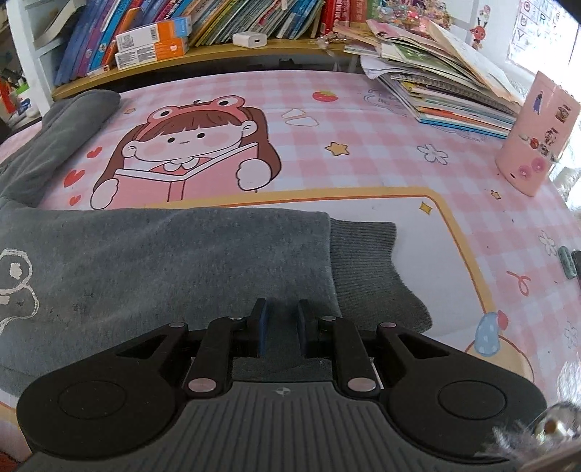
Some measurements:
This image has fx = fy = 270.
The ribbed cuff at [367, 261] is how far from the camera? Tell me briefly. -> 16.6 cm from the camera.
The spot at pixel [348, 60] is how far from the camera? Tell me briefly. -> 41.8 cm from the camera.
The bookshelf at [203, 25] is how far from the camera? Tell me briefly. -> 38.7 cm from the camera.
